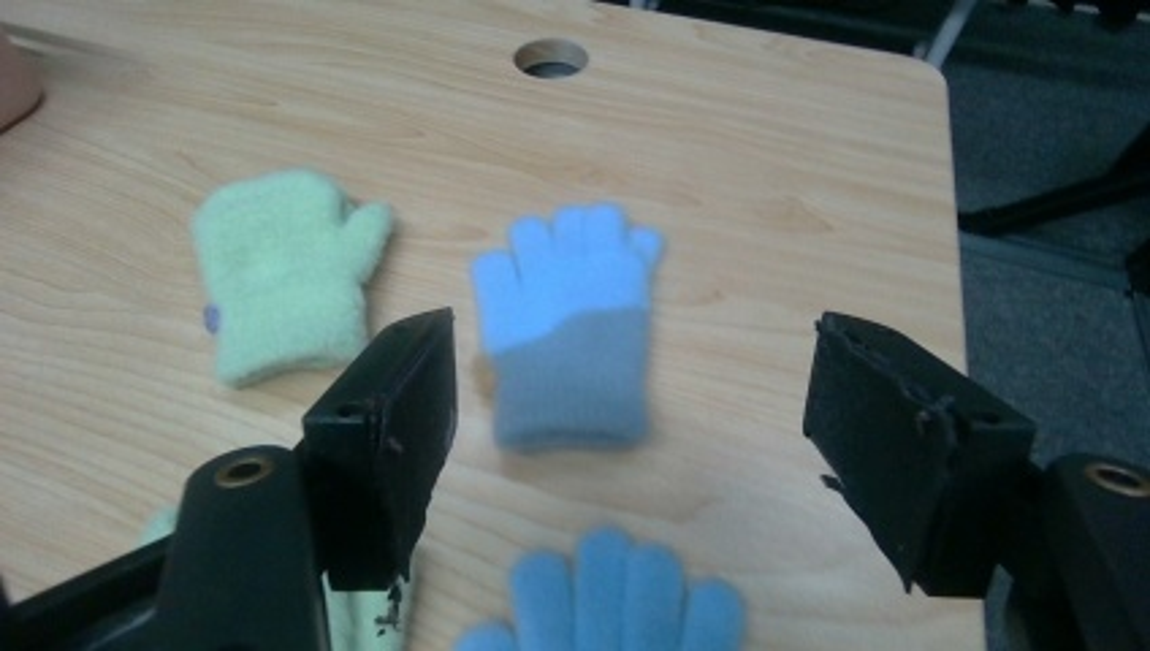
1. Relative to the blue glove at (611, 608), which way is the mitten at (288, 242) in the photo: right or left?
Left.
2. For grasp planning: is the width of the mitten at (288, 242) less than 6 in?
Yes.
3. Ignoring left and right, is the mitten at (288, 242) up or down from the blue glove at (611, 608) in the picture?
Up.
